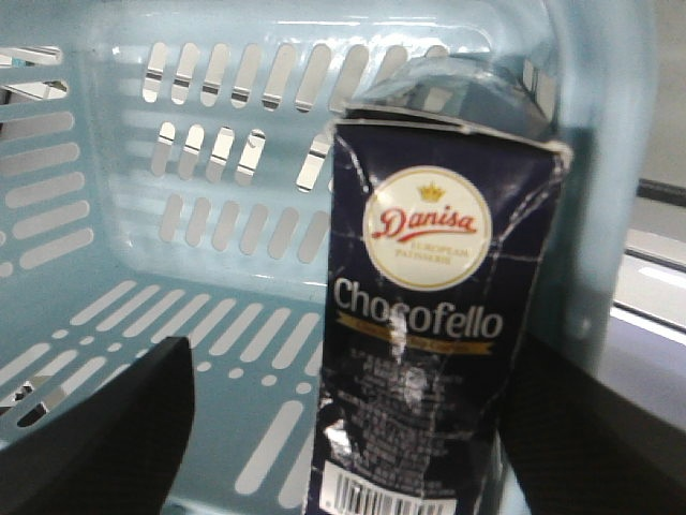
Is the basket at pixel <162, 215> less than 13 centimeters away from the gripper tips or not? Answer: no
